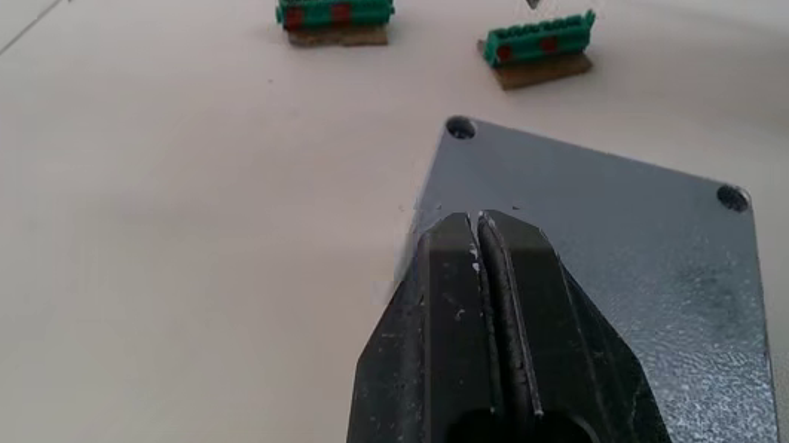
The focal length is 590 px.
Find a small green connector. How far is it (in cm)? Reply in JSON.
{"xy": [522, 43], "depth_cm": 20.8}
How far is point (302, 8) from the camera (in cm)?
21.1
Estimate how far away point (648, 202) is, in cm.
12.4
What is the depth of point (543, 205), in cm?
11.9
